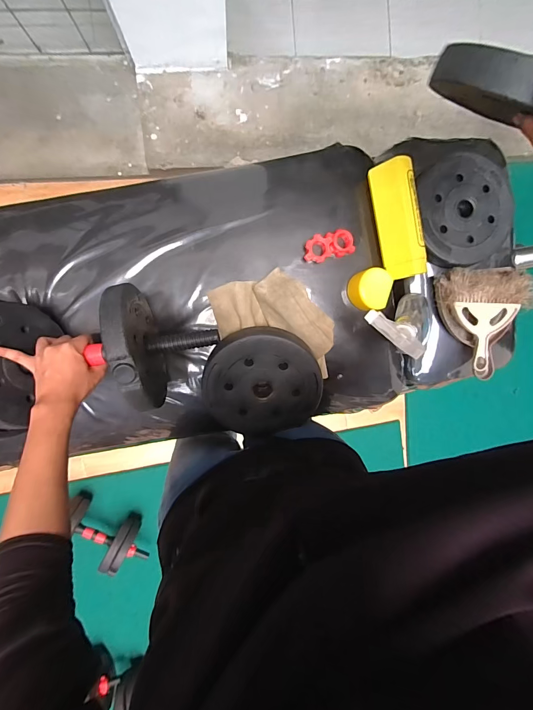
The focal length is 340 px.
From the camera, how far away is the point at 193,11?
86.3 centimetres

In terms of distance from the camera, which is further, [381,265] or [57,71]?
[57,71]

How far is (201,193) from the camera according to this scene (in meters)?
0.535

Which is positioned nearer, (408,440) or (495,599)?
(495,599)

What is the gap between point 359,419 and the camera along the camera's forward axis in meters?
1.283

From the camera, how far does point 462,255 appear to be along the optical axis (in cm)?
57.2

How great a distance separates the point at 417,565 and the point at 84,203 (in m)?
0.622

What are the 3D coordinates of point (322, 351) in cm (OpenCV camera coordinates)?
(9.1, -0.5, 54.8)

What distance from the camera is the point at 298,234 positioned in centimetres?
56.0

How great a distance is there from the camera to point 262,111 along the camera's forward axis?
1073 millimetres

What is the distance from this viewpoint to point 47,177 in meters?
1.075

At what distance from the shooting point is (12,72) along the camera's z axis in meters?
1.005

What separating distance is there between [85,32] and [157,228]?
1.394 meters

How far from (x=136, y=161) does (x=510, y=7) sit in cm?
163.2

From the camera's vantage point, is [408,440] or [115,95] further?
[408,440]

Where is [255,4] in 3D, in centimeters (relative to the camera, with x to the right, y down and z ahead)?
(-4.4, -133.3, 129.1)

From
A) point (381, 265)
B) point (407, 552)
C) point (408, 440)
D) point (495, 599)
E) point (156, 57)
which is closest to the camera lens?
point (495, 599)

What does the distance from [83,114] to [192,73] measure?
35.9cm

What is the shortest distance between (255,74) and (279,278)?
3.076 feet

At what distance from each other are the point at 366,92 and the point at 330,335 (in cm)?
101.3

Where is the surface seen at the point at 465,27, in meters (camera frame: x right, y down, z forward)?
(0.837, -1.383, 1.431)

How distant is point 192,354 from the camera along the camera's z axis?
570 millimetres

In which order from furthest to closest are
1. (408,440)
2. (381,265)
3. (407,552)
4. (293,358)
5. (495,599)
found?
(408,440) → (381,265) → (293,358) → (407,552) → (495,599)
